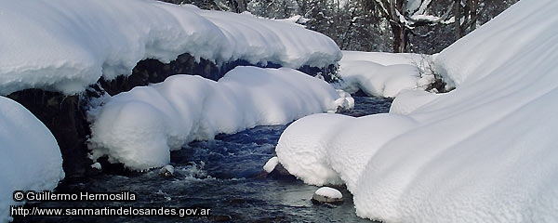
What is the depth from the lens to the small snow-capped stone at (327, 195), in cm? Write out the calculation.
Edges: (312, 195), (343, 197)
Real size parallel to the image plane ≈ 32.6 cm
Size in pixels = √((343 - 312)² + (197 - 195)²) = 31 px
Focal length ≈ 470 px
Depth = focal length × real size / size in pixels = 470 × 32.6 / 31 = 494.3 cm
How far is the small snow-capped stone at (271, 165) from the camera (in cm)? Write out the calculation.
Edges: (276, 156), (265, 172)
Real size parallel to the image plane ≈ 25.1 cm
Size in pixels = √((276 - 265)² + (172 - 156)²) = 19 px
Depth = focal length × real size / size in pixels = 470 × 25.1 / 19 = 620.9 cm
